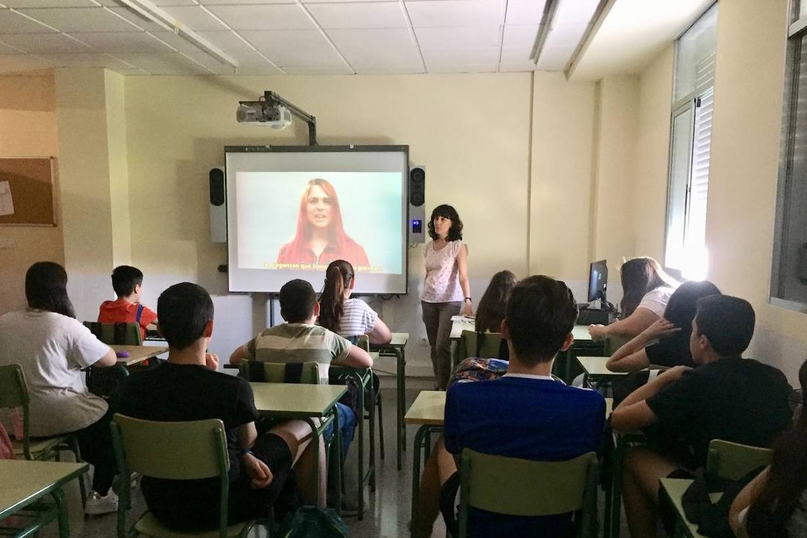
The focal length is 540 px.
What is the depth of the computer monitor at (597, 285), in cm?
419.5
